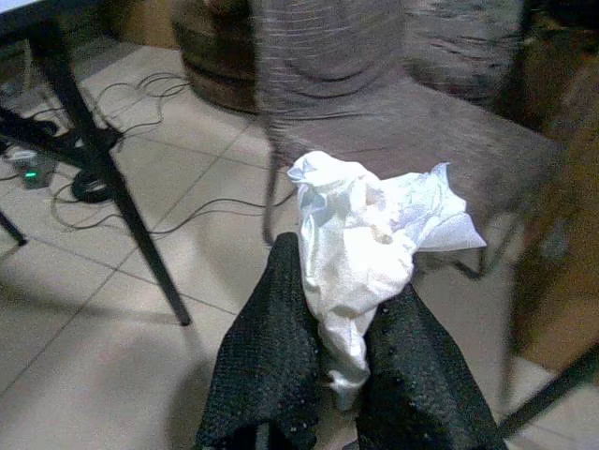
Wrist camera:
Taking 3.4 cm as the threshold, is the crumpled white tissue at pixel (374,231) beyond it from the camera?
yes
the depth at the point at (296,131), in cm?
Estimated at 71.8 cm.
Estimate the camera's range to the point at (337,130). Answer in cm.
About 71.4 cm from the camera.
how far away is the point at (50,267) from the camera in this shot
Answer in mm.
Estimated at 981 mm.
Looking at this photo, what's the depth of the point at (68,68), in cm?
It's roughly 45.6 cm from the lens.
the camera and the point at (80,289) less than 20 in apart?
no
